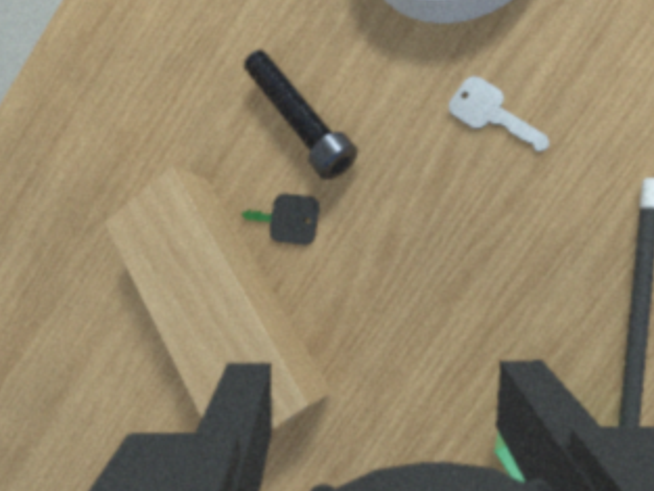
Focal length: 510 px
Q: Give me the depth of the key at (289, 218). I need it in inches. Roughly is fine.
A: Approximately 11 in
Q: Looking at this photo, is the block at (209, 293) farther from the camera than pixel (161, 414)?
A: Nope
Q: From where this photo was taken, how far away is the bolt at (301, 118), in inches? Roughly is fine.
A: Approximately 10 in
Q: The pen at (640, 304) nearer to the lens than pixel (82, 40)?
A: Yep
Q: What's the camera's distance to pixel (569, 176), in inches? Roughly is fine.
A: Approximately 9 in
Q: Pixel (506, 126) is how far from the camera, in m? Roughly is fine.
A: Approximately 0.24 m
